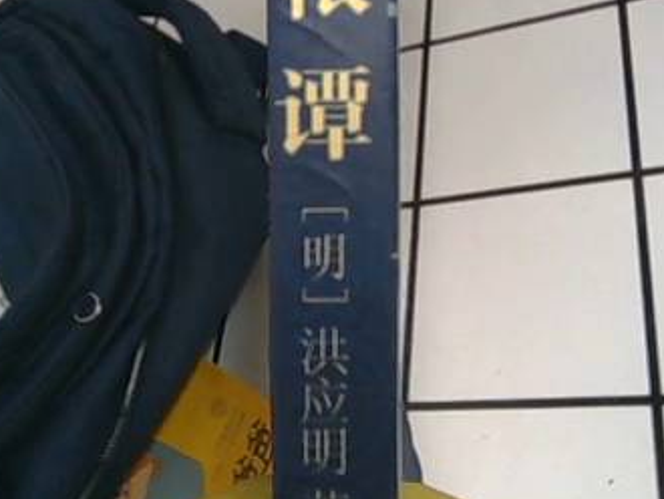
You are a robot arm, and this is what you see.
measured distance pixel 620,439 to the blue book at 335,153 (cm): 27
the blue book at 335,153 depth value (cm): 6
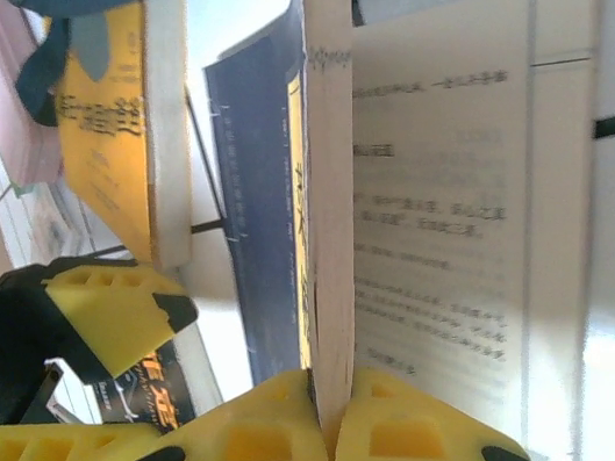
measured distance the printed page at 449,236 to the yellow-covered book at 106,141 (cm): 19
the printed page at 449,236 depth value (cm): 12
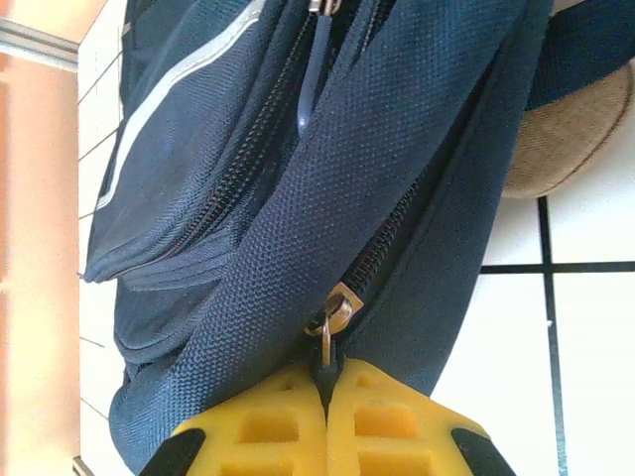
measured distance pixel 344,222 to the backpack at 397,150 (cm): 2
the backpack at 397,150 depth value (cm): 8
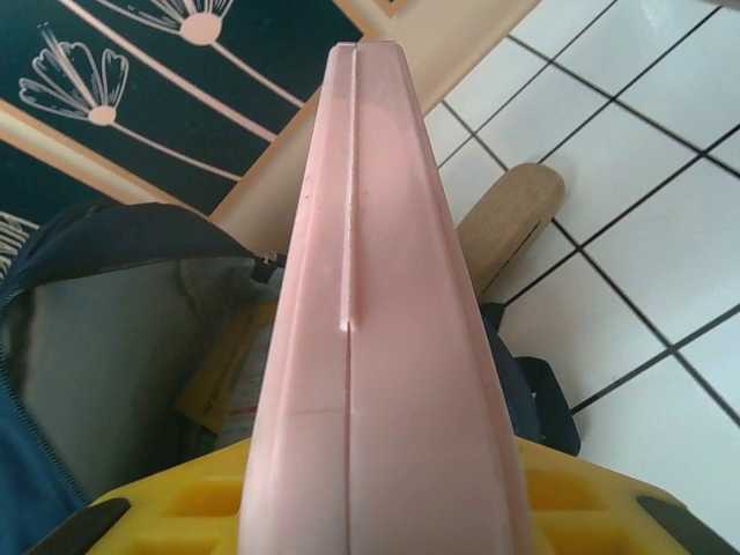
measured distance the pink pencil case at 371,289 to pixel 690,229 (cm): 31
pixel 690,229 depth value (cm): 30
